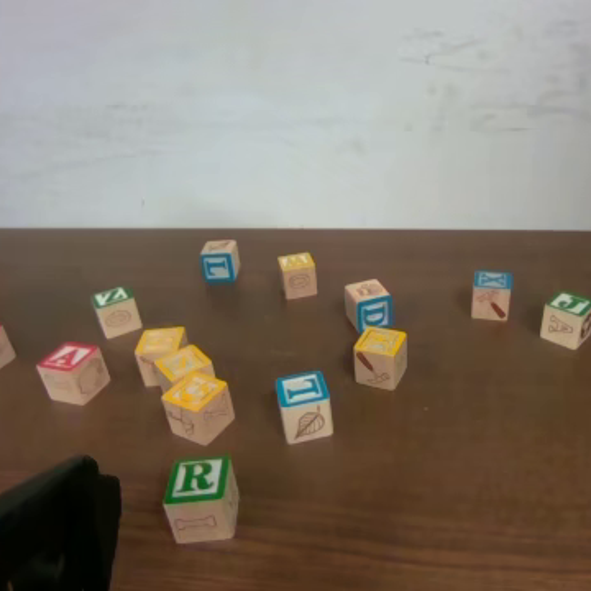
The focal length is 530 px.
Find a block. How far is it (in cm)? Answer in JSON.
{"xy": [199, 503], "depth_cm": 26.7}
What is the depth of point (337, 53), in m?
0.554
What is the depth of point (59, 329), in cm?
46.9
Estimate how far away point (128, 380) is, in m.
0.402
